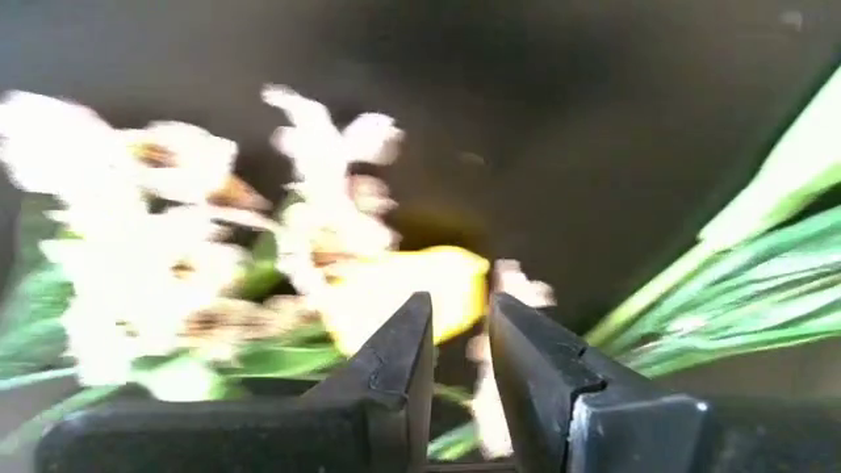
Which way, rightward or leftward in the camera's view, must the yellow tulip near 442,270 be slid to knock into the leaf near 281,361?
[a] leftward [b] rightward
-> a
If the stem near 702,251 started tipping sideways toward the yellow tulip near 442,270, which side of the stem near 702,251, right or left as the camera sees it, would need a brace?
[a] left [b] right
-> a
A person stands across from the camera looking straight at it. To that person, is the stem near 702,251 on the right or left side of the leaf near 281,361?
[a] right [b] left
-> b
